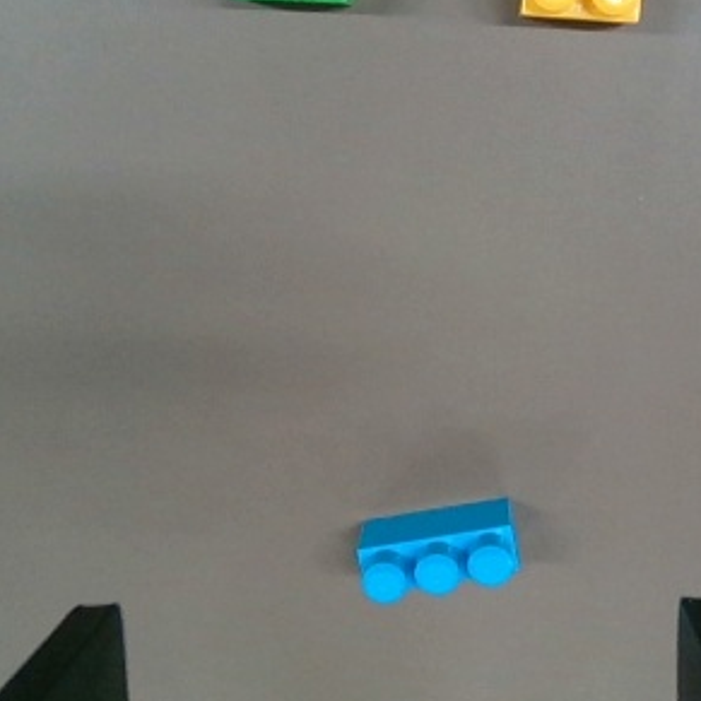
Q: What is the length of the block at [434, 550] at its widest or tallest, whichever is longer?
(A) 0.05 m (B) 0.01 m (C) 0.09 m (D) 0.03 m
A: C
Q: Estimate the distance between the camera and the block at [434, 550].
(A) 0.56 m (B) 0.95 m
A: A
